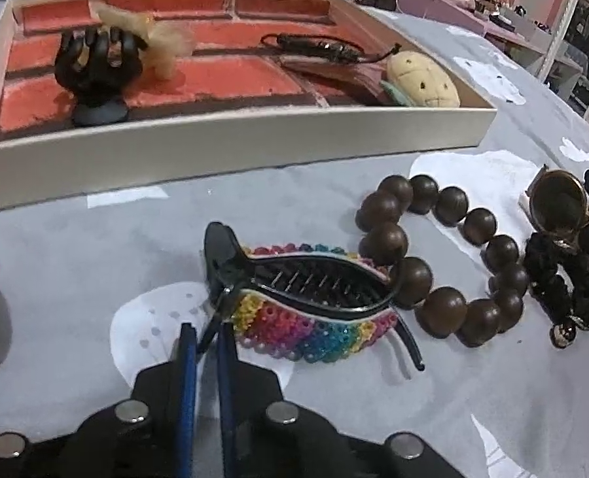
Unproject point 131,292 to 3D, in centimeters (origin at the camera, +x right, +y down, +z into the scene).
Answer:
(-5.8, 2.0, 13.5)

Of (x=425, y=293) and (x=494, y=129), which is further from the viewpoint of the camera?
(x=494, y=129)

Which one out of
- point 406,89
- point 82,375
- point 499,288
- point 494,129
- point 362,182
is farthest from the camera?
point 494,129

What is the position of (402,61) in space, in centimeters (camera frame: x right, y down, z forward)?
(8.0, -11.9, 25.3)

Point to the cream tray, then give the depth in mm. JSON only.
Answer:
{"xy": [224, 143], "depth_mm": 175}

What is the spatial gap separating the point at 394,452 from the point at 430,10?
1.942 metres

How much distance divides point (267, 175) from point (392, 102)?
11.6 cm

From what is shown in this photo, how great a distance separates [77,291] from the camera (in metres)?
0.128

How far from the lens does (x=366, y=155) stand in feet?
0.760

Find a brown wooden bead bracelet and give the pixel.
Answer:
(433, 257)

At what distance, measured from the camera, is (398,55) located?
0.847 ft

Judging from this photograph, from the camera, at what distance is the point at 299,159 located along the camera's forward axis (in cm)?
20.6

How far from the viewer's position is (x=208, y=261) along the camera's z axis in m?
0.135

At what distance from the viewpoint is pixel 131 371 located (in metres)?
0.117

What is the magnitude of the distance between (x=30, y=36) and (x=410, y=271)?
0.327 meters

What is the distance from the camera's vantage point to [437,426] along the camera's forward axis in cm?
13.1

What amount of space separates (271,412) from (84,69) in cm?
18.2

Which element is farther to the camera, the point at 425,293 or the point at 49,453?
the point at 425,293

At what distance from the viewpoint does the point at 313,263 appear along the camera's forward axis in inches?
5.47
